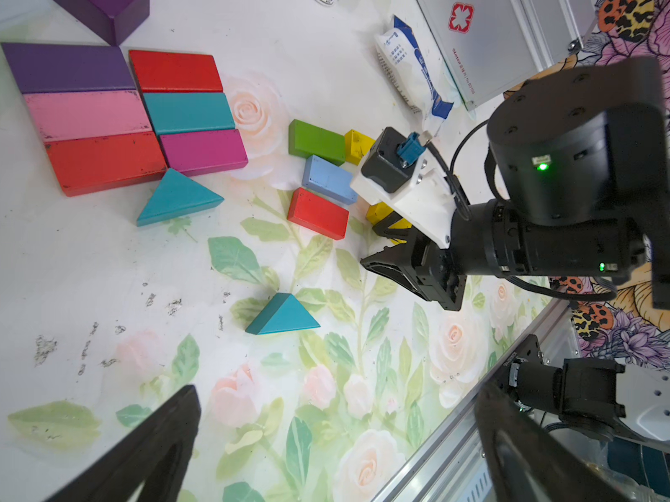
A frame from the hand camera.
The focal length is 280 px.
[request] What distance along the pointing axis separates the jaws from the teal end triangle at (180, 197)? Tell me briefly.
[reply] Around 12.8 cm to go.
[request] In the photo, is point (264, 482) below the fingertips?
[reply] Yes.
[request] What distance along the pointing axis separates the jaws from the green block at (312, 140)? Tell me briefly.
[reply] Around 23.8 cm to go.
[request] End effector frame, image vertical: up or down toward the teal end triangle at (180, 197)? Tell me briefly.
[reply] Direction: up.
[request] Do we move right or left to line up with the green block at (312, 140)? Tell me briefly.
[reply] Left, I think.
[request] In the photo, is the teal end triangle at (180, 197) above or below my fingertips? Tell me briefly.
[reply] The teal end triangle at (180, 197) appears above the fingertips in the photo.
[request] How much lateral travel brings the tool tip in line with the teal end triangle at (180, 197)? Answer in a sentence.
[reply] It's 11.2 cm to the left.
